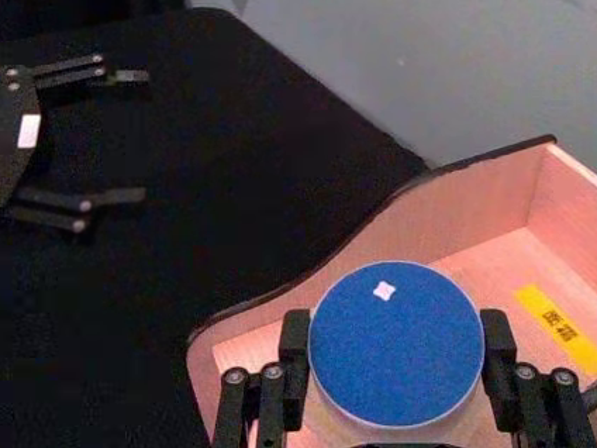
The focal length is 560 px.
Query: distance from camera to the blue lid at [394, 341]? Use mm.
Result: 147 millimetres
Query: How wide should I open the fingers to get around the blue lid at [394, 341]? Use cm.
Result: 4.6 centimetres
